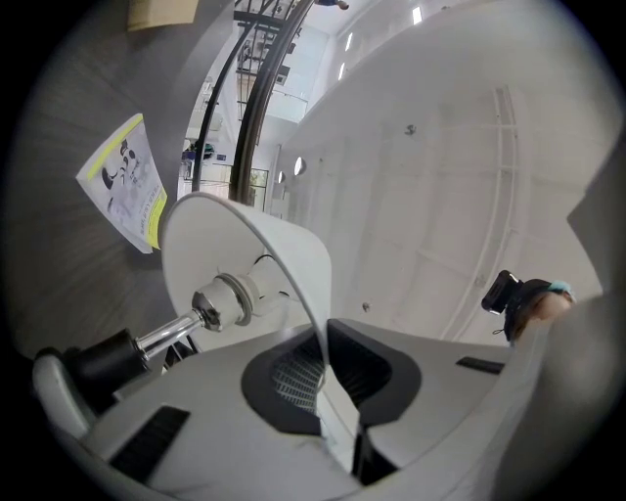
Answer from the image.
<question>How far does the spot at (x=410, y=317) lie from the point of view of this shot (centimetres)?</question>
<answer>218.3 cm</answer>
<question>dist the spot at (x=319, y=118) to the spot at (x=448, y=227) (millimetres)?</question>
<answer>4883 mm</answer>
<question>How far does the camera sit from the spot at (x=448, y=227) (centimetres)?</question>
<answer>168.0 cm</answer>
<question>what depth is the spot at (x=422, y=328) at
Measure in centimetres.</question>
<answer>198.4 cm</answer>
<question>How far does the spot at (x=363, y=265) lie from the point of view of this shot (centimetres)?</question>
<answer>306.3 cm</answer>
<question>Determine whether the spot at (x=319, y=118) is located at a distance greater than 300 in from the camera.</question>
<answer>no</answer>
